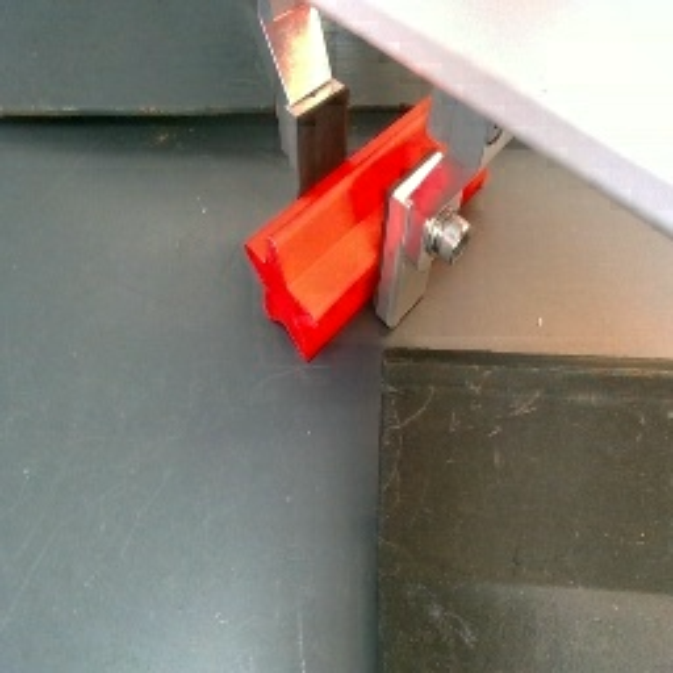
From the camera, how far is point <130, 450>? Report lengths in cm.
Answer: Maybe 12 cm.
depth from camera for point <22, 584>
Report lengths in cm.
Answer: Roughly 11 cm.
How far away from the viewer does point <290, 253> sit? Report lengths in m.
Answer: I'd estimate 0.13 m.
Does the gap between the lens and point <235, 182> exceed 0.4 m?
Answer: No.
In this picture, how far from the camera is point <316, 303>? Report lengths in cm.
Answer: The camera is 13 cm from point <316, 303>.
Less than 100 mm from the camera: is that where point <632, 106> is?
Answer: Yes.
